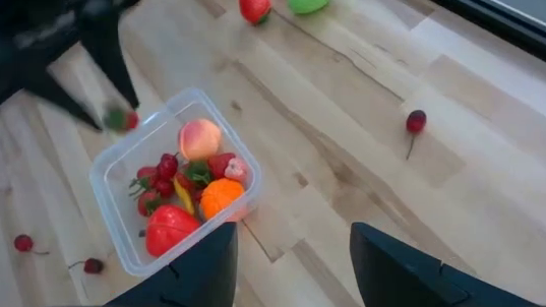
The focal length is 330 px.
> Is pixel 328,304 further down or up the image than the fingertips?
Down
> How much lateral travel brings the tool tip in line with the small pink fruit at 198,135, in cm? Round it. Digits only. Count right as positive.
-10
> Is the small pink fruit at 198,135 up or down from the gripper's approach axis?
down
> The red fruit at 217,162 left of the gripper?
Yes
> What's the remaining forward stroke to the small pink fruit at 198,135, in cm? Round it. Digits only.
29
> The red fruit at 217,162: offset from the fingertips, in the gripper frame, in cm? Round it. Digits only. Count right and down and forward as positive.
-7, 6, 27
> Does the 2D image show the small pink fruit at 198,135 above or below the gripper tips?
Above
